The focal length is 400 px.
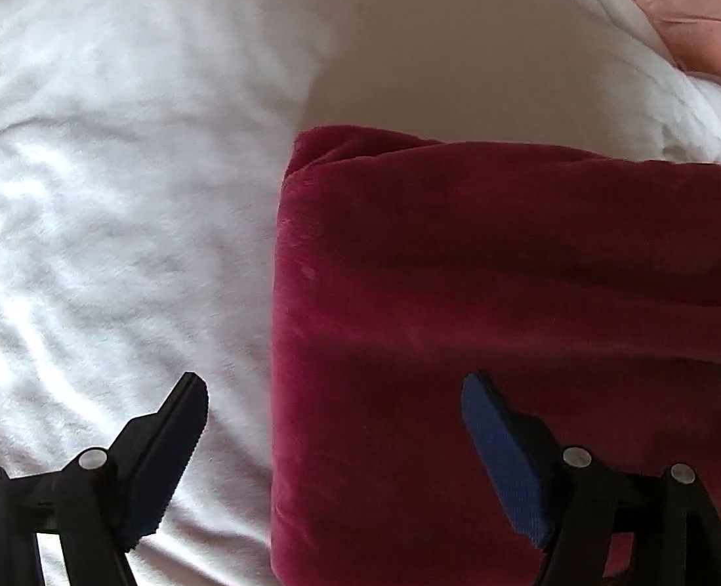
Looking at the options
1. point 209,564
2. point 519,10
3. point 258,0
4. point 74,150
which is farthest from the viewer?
point 519,10

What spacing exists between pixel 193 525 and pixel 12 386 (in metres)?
0.16

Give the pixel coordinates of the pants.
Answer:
(524, 287)

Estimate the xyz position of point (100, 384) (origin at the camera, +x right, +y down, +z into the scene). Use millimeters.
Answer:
(-165, 61, 215)

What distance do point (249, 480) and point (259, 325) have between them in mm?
97

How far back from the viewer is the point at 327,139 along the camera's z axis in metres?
0.25

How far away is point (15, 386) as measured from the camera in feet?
0.65

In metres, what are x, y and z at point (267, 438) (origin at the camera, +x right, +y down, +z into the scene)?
(-0.055, 0.089, 0.230)

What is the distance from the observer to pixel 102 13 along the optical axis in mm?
266

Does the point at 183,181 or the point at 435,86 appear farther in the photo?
the point at 435,86

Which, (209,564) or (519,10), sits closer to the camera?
(209,564)

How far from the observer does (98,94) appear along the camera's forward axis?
26.0 cm

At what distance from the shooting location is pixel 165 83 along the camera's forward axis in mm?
275

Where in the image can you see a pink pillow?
(695, 12)

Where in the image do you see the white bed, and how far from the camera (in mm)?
(77, 163), 247 mm

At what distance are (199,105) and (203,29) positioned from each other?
0.296 ft

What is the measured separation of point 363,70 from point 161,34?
0.19 metres

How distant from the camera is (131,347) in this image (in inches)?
8.87

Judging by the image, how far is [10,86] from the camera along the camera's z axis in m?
0.23

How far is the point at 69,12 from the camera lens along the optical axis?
0.26 metres
